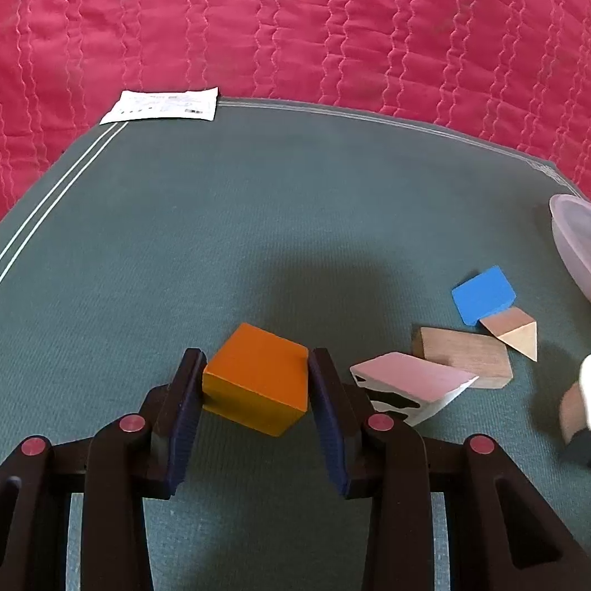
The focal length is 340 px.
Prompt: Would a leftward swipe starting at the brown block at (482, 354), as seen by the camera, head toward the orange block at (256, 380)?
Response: yes

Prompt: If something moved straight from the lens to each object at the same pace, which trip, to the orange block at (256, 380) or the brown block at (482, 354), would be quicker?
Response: the orange block

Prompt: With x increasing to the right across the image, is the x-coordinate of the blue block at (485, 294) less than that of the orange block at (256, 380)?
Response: no

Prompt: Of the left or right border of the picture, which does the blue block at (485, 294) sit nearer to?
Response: right

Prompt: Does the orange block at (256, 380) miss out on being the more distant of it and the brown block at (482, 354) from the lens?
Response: yes

